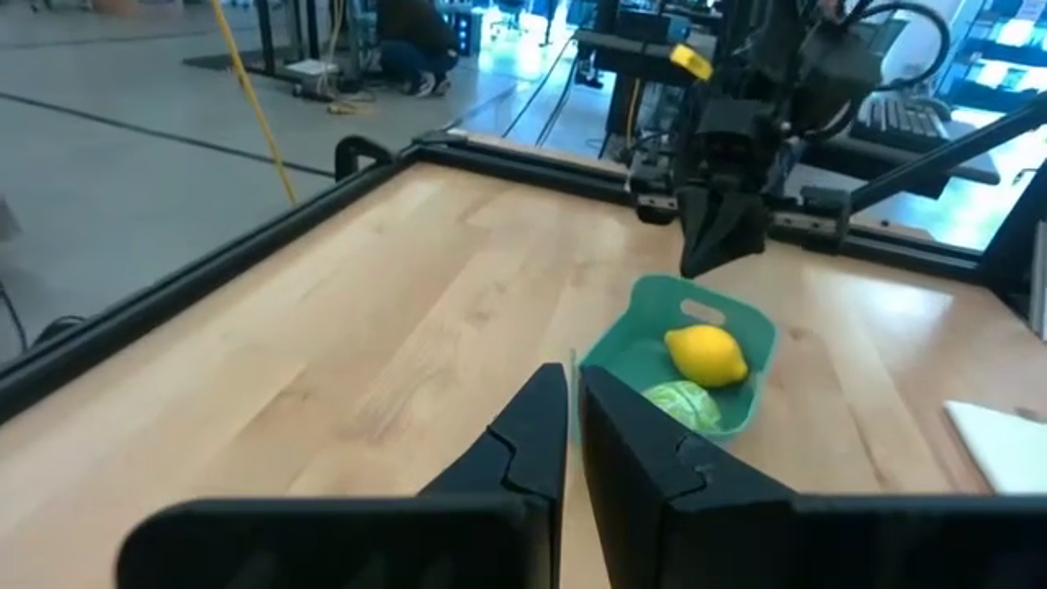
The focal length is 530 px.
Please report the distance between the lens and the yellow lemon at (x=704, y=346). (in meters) 0.360 m
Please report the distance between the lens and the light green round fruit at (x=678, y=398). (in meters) 0.304 m
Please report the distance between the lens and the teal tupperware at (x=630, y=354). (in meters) 0.393 m
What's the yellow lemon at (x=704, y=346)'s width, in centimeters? 4.2 cm
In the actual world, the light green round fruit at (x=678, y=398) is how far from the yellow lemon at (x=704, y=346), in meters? 0.070 m
